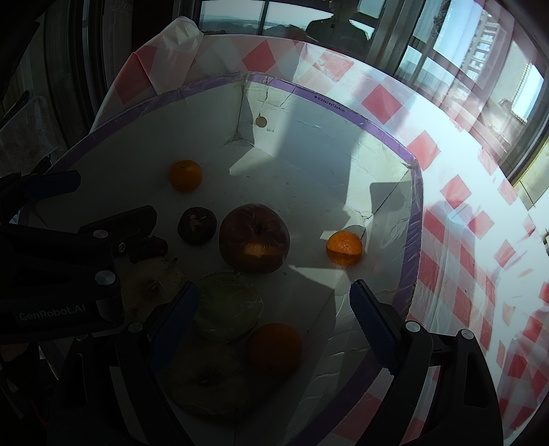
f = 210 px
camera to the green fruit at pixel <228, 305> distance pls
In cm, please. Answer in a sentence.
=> The depth is 14.5 cm.
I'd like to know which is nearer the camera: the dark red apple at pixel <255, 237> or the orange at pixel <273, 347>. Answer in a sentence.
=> The orange is closest.
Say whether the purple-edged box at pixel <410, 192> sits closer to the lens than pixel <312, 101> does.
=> Yep.
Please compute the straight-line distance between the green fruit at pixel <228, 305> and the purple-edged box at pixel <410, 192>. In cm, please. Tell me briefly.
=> Close to 18.6 cm.
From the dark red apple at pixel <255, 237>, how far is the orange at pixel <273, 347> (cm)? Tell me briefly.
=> Estimated: 8.8 cm.
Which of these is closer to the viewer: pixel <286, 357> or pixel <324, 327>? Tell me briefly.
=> Closer: pixel <286, 357>
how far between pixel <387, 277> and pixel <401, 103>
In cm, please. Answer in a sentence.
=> That's roughly 32.2 cm.
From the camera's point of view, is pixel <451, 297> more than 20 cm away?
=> Yep.
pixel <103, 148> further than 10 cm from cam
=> Yep.
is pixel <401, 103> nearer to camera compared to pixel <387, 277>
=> Nope.
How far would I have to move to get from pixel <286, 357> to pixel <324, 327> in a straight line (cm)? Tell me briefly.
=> 5.2 cm or so.
